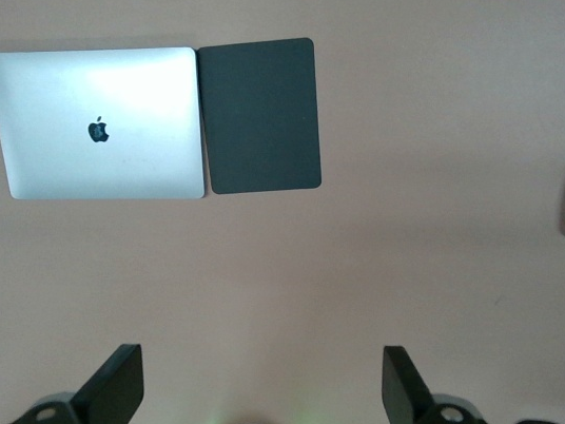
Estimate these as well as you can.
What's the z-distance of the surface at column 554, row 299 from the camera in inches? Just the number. 24.5
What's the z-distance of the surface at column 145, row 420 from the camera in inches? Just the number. 28.5
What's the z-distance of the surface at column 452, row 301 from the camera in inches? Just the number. 24.9
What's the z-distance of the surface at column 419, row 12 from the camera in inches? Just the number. 21.2
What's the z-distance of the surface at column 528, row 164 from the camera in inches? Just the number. 22.7
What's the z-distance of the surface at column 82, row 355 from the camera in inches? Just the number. 27.5
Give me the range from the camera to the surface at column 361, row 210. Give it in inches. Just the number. 23.9
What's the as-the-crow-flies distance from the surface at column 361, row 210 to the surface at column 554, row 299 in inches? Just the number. 13.2
